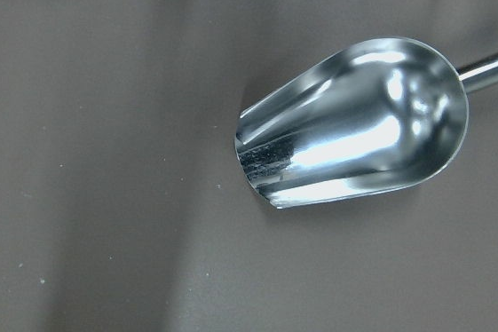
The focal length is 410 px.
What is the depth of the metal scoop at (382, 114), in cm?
25.9
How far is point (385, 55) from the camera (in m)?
0.27
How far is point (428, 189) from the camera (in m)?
0.29
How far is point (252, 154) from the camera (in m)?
0.29
